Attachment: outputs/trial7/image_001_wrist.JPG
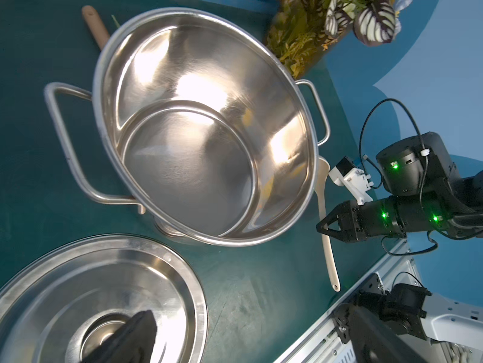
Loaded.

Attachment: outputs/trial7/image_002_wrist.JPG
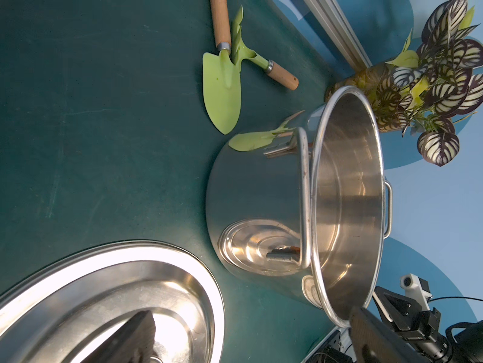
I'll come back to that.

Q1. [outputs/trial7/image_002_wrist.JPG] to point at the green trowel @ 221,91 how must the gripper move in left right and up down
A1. Aiming the tool tip at the green trowel @ 221,91 without moving forward requires 4.6 cm to the left and 7.3 cm up.

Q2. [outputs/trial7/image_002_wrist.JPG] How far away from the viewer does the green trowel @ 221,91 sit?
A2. In camera coordinates, the green trowel @ 221,91 has a depth of 29.7 cm.

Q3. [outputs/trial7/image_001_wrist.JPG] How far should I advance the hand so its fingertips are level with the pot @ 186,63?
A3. Measured along the approach axis, the fingertips are short of the pot @ 186,63 by 26.2 cm.

